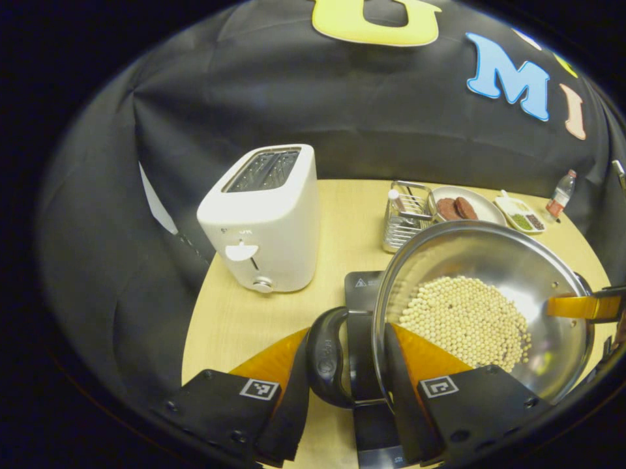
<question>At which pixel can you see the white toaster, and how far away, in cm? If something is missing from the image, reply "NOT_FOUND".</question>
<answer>[265, 214], 20.4 centimetres</answer>
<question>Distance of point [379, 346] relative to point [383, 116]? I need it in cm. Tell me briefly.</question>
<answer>Looks like 50.0 centimetres.</answer>
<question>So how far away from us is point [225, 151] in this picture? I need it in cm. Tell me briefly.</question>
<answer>Approximately 50.2 centimetres.</answer>
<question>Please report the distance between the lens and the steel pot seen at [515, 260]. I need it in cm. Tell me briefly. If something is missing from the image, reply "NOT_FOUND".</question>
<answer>Its depth is about 16.8 centimetres.</answer>
